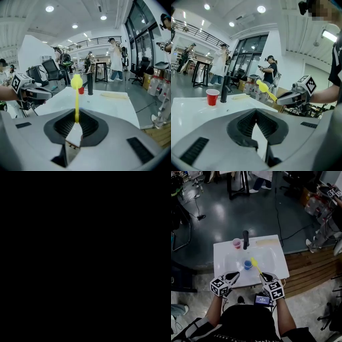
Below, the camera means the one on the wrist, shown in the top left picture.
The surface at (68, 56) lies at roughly 116.5 cm from the camera.
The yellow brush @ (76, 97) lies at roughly 12.8 cm from the camera.
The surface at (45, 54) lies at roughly 258.7 cm from the camera.
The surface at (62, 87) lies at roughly 168.7 cm from the camera.
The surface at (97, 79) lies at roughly 209.5 cm from the camera.
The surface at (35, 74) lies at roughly 147.8 cm from the camera.
